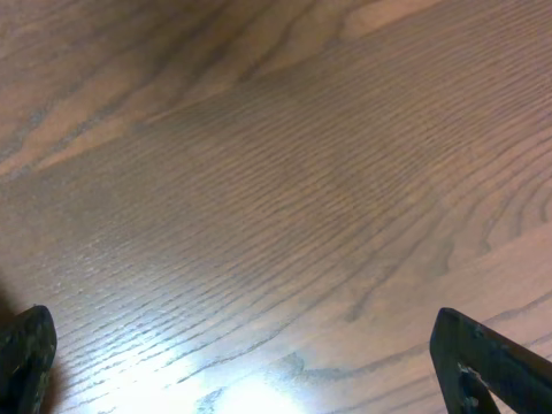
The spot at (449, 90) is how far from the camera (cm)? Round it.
28

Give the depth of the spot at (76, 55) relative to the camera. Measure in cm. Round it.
22

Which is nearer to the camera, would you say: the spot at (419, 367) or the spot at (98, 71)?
spot at (98, 71)

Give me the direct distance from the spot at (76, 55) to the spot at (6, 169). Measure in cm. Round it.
8

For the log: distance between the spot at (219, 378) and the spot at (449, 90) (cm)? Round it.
26

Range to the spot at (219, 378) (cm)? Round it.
25

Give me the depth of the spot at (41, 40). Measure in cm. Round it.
22

